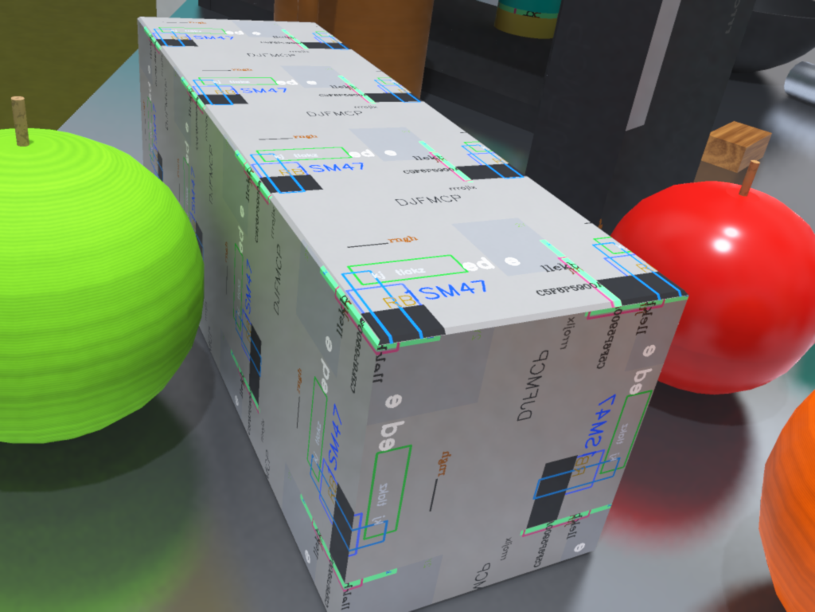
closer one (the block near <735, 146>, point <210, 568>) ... Point <210, 568>
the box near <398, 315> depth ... 0.128 m
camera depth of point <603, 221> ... 0.301 m
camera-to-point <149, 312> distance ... 0.170 m
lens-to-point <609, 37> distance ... 0.273 m
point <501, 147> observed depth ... 0.425 m
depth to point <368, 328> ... 0.125 m
